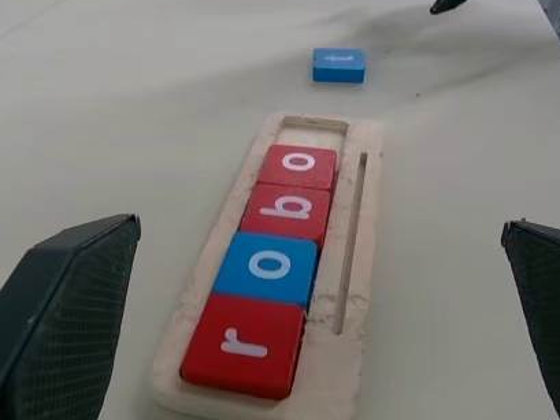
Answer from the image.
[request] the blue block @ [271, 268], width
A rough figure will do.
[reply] 29 millimeters
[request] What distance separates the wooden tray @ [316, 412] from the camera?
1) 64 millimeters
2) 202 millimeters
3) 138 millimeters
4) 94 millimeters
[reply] 3)
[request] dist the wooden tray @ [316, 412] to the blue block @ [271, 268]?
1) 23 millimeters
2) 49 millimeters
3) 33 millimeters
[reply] 2)
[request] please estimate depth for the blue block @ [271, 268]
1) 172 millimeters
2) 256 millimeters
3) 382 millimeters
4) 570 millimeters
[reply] 1)
